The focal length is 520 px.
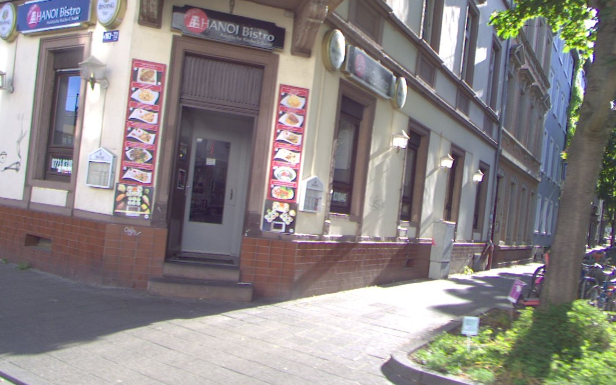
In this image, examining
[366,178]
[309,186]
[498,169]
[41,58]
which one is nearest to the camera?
[309,186]

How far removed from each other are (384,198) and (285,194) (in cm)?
323

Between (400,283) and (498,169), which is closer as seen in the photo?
(400,283)

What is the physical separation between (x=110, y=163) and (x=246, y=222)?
2.03m

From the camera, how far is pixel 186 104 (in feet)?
24.6

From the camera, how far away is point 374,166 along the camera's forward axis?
32.4ft

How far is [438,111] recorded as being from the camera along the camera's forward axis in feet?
41.3

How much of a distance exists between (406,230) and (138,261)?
6.23m

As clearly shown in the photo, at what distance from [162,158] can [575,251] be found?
5.47m

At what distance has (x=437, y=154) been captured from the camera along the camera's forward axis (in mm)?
12740

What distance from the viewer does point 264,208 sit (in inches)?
302

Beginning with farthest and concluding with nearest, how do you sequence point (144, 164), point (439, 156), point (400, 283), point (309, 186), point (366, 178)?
1. point (439, 156)
2. point (400, 283)
3. point (366, 178)
4. point (309, 186)
5. point (144, 164)

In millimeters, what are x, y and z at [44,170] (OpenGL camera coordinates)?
(-4176, 324, -8377)

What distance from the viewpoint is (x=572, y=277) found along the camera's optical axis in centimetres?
604

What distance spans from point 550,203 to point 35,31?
97.0ft

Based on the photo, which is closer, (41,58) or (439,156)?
(41,58)

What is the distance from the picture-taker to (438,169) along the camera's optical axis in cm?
1295

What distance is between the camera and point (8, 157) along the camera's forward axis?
870cm

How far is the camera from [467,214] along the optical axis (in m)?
15.6

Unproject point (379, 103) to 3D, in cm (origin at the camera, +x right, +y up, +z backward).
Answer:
(136, 161, -980)

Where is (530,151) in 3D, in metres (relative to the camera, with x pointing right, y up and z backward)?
(10.36, 1.84, -23.88)

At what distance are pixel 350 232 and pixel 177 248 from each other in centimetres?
299

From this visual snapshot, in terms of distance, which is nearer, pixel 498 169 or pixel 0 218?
pixel 0 218
